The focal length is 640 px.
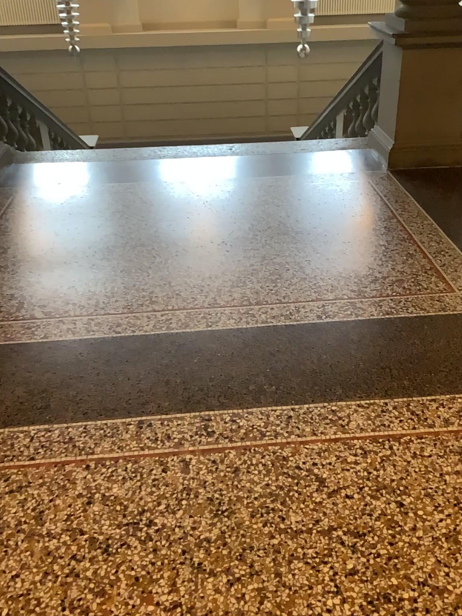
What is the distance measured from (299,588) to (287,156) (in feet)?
12.4

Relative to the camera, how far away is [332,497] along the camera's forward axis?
1.92 m

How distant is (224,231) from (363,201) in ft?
3.19

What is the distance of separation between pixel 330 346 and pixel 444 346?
460mm

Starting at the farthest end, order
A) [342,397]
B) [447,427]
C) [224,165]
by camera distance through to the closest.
[224,165] > [342,397] > [447,427]

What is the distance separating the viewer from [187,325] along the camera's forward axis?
2.78 meters

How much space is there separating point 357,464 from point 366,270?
4.43ft

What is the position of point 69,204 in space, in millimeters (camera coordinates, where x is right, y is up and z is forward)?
(-1022, 659, 4093)

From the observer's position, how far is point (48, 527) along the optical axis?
1.86 metres

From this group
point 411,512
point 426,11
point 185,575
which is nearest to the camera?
point 185,575

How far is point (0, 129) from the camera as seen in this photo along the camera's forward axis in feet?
15.5

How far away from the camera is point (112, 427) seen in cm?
222

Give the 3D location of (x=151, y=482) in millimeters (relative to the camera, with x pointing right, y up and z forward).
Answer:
(-242, -532, 1999)

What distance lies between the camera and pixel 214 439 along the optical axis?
2.15 m

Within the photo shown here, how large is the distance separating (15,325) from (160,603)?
1566mm

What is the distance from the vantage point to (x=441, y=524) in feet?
5.94

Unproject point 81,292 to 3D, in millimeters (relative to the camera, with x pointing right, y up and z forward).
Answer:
(-708, 77, 3085)

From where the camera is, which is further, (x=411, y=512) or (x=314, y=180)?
(x=314, y=180)

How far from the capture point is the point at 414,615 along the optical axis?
1.59m

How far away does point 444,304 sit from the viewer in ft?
9.35

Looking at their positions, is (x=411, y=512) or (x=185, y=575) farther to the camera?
(x=411, y=512)

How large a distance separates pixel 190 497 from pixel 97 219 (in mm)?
2317
